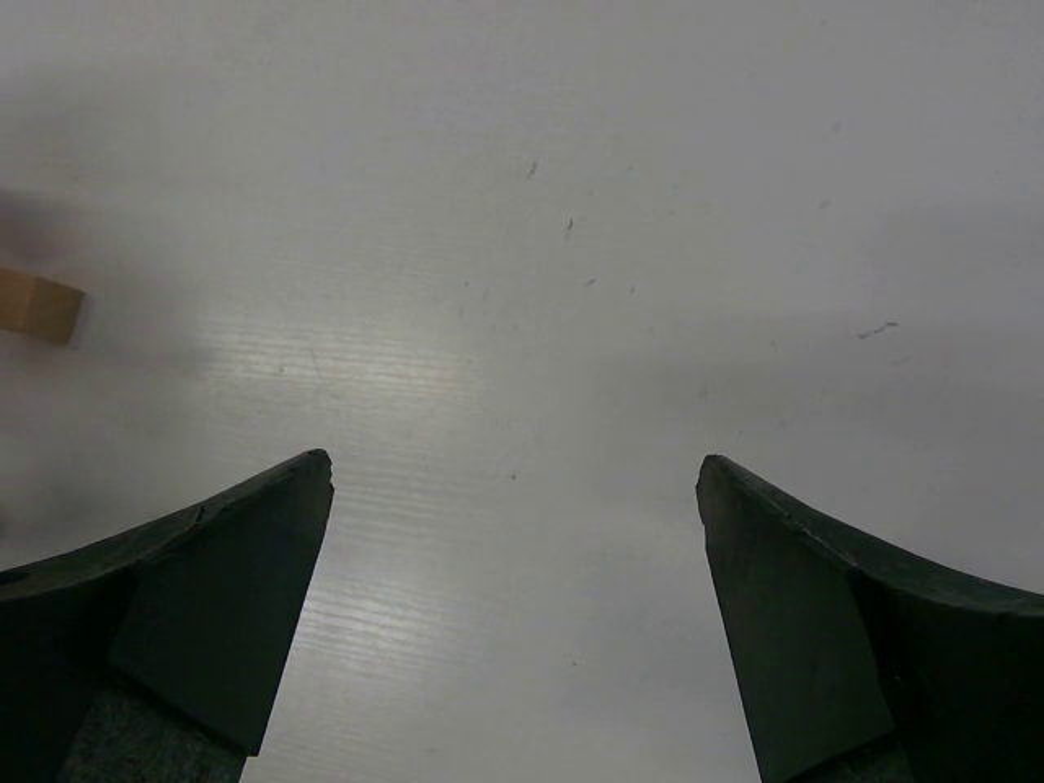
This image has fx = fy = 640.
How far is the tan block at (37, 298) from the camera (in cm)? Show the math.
Actual size ≈ 3.1 cm
Edge pixels: (27, 337), (44, 277)
Size in the image = √((44 - 27)² + (337 - 277)²) = 62 px
Depth = focal length × actual size / size in the image = 640 × 3.1 / 62 = 32.0 cm
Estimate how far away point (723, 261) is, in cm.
30.1
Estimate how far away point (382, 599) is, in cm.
29.9
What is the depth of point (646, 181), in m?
0.311
